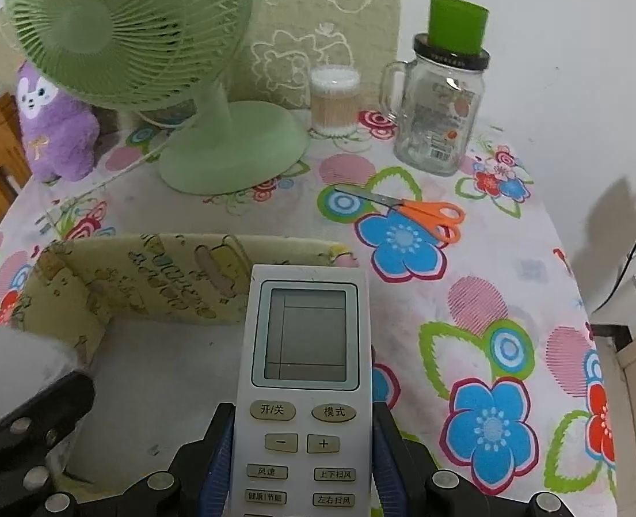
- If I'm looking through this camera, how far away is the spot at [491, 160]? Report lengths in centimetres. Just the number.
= 39.0
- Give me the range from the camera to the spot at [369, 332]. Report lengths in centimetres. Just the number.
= 12.0
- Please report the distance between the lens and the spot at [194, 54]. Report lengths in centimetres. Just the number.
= 21.0
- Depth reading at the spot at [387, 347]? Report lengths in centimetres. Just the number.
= 24.5
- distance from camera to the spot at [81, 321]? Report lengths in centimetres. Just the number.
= 21.2
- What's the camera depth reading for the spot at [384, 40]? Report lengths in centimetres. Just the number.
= 37.9
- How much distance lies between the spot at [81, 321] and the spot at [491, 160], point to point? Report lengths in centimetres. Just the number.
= 45.4
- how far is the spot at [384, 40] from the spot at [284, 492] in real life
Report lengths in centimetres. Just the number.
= 46.1
